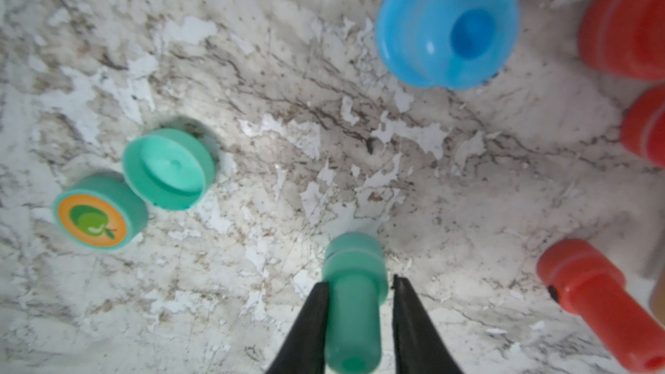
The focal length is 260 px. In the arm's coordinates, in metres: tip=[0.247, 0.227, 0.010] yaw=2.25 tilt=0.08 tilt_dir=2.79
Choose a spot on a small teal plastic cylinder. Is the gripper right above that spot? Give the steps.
Small teal plastic cylinder: at (361, 341)
Where the gripper would land: (353, 256)
Offset right in the picture: about 0.000 m
Offset up in the picture: about 0.013 m (as if seen from straight overhead; perspective puts the point's pixel below the landing spot)
Picture right, in the arm's axes = (cos(yaw), sin(yaw)) = (cos(2.25), sin(2.25)) = (-0.628, 0.778)
Picture up, in the arm's axes = (-sin(yaw), cos(yaw)) = (-0.778, -0.628)
Move = offset right * picture right + offset up * picture up = 0.000 * (-0.628, 0.778) + 0.013 * (-0.778, -0.628) = (-0.010, -0.008) m
Goal = tip + move = (0.247, 0.227) + (-0.010, -0.008) = (0.237, 0.219) m
Distance to move = sqrt((-0.010)^2 + (-0.008)^2) = 0.013 m
Lined up (within 0.02 m)? 0.013 < 0.02, so yes
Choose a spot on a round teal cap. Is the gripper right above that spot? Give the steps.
Round teal cap: at (168, 166)
Where the gripper would land: (353, 256)
Offset right in the picture: about -0.065 m
Offset up in the picture: about 0.044 m
Picture right, in the arm's axes = (cos(yaw), sin(yaw)) = (cos(2.25), sin(2.25)) = (-0.628, 0.778)
Picture up, in the arm's axes = (-sin(yaw), cos(yaw)) = (-0.778, -0.628)
Move = offset right * picture right + offset up * picture up = -0.065 * (-0.628, 0.778) + 0.044 * (-0.778, -0.628) = (0.007, -0.078) m
Goal = tip + move = (0.247, 0.227) + (0.007, -0.078) = (0.254, 0.149) m
Distance to move = sqrt(0.007^2 + (-0.078)^2) = 0.078 m
Lined up (within 0.02 m)? 0.078 >= 0.02, so no
